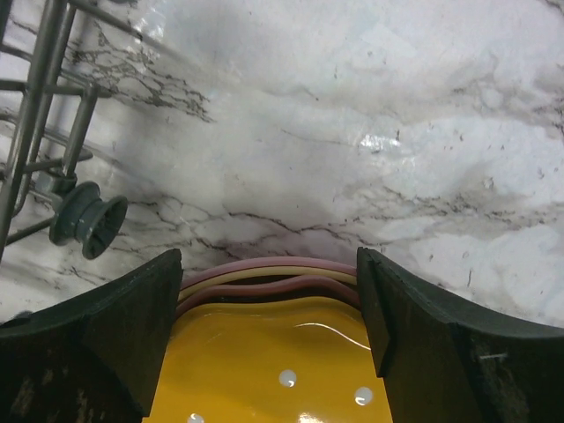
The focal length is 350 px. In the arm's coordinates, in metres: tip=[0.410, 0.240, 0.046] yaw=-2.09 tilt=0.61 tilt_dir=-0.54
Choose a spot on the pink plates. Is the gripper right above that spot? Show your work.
Pink plates: at (296, 262)
Spot straight below the gripper: (271, 257)
Offset right in the image ≈ 0.011 m
Offset up in the image ≈ -0.003 m
Image right, in the arm's axes = (cos(yaw), sin(yaw)) = (cos(-2.09), sin(-2.09)) = (-0.496, -0.868)
Image up, in the arm's axes = (-sin(yaw), cos(yaw)) = (0.868, -0.496)
Move = offset right × image right + offset up × image up = 0.011 × (-0.496, -0.868) + (-0.003) × (0.868, -0.496) = (-0.008, -0.008) m
Goal = tip + move = (0.410, 0.240) + (-0.008, -0.008) = (0.402, 0.232) m
Length of the move = √((-0.008)² + (-0.008)²) = 0.011 m
Lined up (within 0.02 m)? 0.011 < 0.02, so yes
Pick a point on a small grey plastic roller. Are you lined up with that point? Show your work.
Small grey plastic roller: at (88, 220)
Spot straight below the gripper: (271, 257)
Offset right in the image ≈ -0.070 m
Offset up in the image ≈ 0.021 m
Image right, in the arm's axes = (cos(yaw), sin(yaw)) = (cos(-2.09), sin(-2.09)) = (-0.496, -0.868)
Image up, in the arm's axes = (-sin(yaw), cos(yaw)) = (0.868, -0.496)
Move = offset right × image right + offset up × image up = -0.070 × (-0.496, -0.868) + 0.021 × (0.868, -0.496) = (0.053, 0.050) m
Goal = tip + move = (0.410, 0.240) + (0.053, 0.050) = (0.463, 0.290) m
Length of the move = √(0.053² + 0.050²) = 0.073 m
Lined up (within 0.02 m)? 0.073 ≥ 0.02, so no
